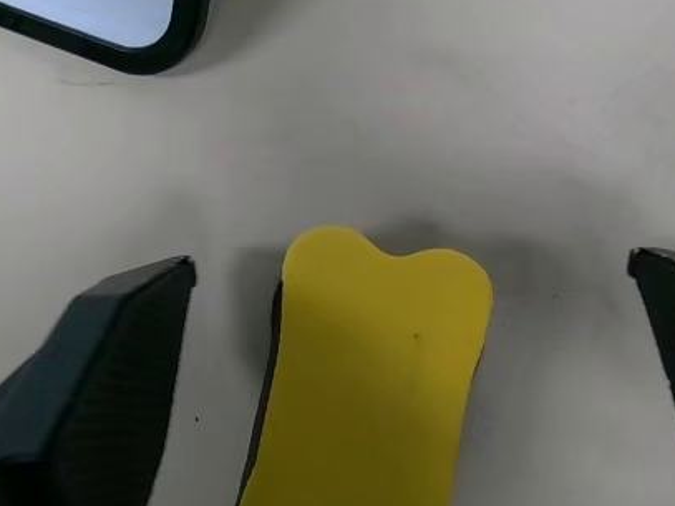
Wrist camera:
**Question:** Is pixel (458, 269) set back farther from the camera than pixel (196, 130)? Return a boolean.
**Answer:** False

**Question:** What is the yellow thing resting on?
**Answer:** The yellow object is resting on a plain, pale grey surface.

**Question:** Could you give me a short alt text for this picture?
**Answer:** A yellow, bone-shaped object with dark sides lies on a pale surface between two dark gripper fingers, with the corner of a black-rimmed item at the top left.

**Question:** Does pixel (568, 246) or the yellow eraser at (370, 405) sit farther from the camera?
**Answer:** Pixel (568, 246).

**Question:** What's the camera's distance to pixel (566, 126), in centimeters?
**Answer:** 11.7 cm.

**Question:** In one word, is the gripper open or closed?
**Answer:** Open

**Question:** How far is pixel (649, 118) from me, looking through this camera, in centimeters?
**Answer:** 11.6 cm.

